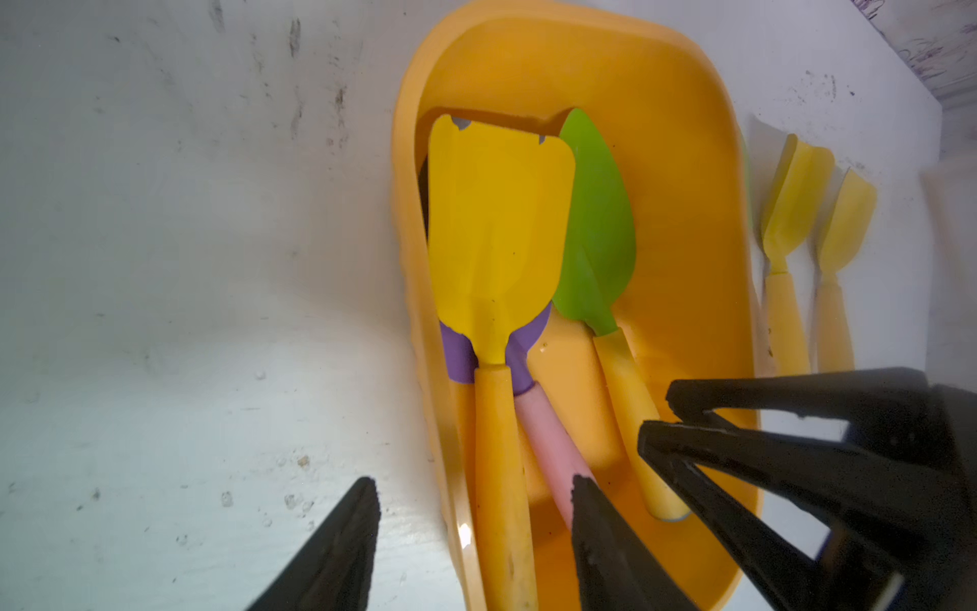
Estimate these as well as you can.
Suppose I rotate this shot 90° counterclockwise to make it portrait. Will the narrow yellow shovel located at <842, 234> sit higher or lower in the frame than the pink handle? Answer: higher
If I rotate the picture 270 degrees clockwise, is the gripper below or above the narrow yellow shovel located at <842, 234>? Answer: below
If a function returns true when its first argument is farther from the camera, does `check(the pink handle, the narrow yellow shovel located at <842, 234>)` return true? Answer: no
If depth keying removed only the more distant of the pink handle and the narrow yellow shovel located at <842, 234>, would the narrow yellow shovel located at <842, 234> disappear from the picture? Answer: yes
